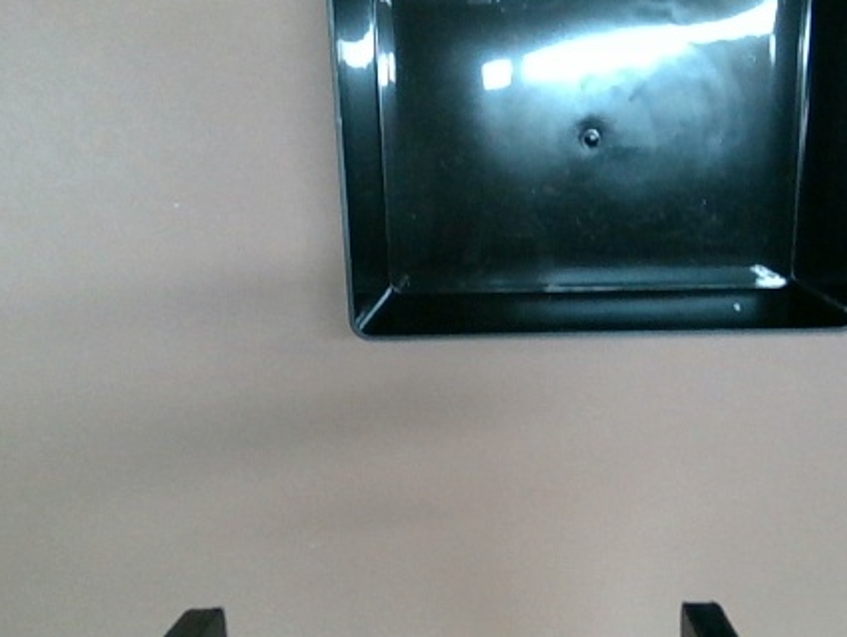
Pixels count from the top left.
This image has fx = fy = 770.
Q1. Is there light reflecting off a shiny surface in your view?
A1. Yes, bright light is reflecting off a shiny surface.

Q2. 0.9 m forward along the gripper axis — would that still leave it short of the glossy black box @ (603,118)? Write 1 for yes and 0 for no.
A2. 0

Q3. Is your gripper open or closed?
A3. Your gripper is open.

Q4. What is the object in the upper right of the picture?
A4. A black plastic tray

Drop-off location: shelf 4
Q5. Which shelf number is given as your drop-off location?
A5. Shelf 4

